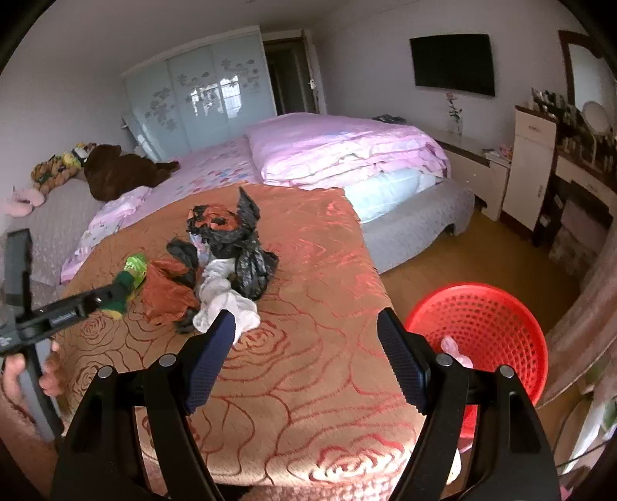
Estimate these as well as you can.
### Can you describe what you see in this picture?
I see a bedroom with crumpled bags and a green item on a surface covered in rose-patterned fabric, a red basket beside it, a bed with pink bedding behind, and a hand holding a second gripper at the left.

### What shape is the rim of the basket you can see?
The basket's rim is round.

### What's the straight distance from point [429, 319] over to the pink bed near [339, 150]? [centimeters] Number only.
70.8

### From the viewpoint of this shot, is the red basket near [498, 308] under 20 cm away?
no

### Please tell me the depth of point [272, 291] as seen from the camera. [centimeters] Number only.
25.2

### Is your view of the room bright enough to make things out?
Yes, the room is lit well enough to see most things clearly.

